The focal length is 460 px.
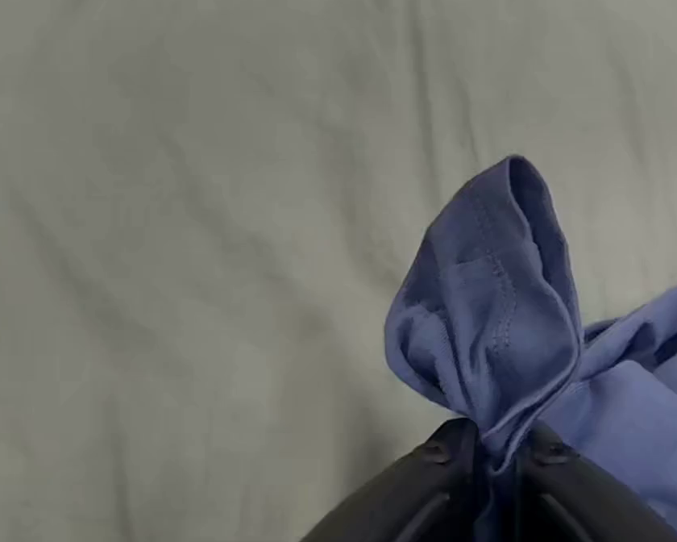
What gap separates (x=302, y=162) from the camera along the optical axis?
0.797 feet

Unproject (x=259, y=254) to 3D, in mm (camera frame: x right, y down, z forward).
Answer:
(-38, -7, 224)

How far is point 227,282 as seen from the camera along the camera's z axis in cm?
21.9

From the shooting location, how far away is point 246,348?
20.8 centimetres

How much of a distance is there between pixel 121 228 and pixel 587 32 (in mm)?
359

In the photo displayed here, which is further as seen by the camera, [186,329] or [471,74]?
[471,74]

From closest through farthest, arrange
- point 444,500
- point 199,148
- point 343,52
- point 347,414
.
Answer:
point 444,500 → point 347,414 → point 199,148 → point 343,52

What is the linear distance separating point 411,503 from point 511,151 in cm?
22.2

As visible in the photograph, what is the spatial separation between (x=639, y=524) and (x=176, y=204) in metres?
0.234

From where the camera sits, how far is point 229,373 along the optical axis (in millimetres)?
204

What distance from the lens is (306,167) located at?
0.242 m

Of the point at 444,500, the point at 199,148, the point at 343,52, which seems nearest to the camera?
the point at 444,500

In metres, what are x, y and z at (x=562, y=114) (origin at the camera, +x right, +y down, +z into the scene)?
(0.142, -0.103, 0.259)

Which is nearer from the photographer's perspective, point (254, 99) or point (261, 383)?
point (261, 383)

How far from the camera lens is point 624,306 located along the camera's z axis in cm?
21.0

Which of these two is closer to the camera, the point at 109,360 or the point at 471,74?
the point at 109,360

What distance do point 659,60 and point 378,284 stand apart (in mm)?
316

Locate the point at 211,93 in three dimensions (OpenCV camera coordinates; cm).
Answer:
(-8.1, -10.1, 26.1)

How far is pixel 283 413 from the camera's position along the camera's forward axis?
0.197 metres

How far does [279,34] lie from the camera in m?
0.281

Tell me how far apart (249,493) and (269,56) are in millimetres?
241

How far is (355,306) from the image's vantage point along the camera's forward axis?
0.699 feet

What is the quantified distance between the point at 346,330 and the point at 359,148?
3.93 inches
